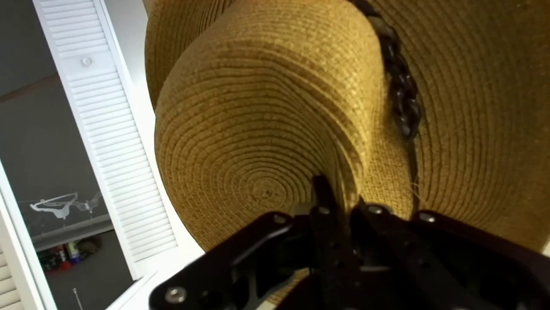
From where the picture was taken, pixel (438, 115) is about 175 mm away.
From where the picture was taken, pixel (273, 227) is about 114 mm away.
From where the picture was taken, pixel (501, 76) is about 161 mm away.
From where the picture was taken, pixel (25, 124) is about 1777 mm away.
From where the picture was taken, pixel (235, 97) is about 148 mm away.
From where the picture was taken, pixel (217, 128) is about 158 mm away.
